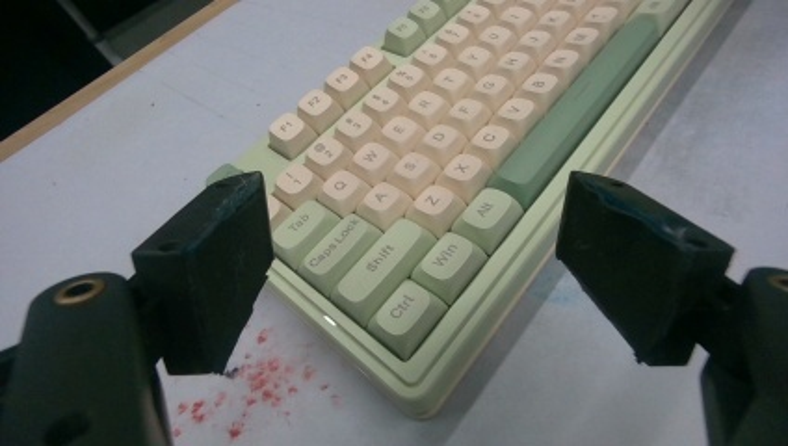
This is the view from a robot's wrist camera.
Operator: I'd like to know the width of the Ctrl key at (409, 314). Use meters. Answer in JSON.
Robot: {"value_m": 0.021}
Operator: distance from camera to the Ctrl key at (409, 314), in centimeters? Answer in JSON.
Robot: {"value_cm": 12.9}
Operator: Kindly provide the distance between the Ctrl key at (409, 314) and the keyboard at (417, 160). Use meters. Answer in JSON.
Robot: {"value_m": 0.066}
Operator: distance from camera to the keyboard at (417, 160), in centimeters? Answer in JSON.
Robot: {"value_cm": 16.6}
